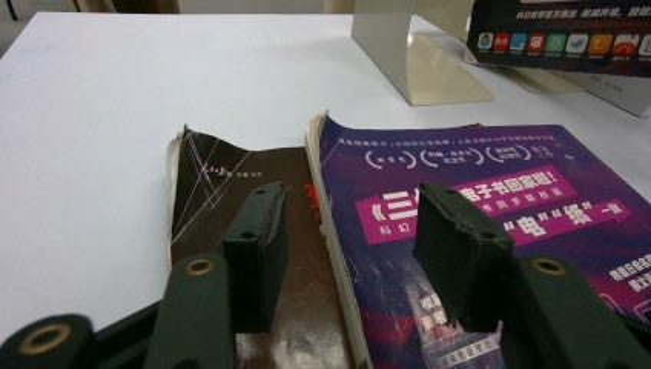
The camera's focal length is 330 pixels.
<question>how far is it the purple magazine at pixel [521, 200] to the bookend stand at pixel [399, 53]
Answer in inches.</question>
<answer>5.8 inches</answer>
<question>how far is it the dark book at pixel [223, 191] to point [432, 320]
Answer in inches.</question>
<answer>4.3 inches</answer>
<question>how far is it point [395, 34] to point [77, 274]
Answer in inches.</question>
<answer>10.1 inches</answer>
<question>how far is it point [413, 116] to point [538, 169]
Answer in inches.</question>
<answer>3.6 inches</answer>
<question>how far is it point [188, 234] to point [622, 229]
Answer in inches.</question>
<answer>8.4 inches</answer>
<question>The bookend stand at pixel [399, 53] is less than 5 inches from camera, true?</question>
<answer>No</answer>
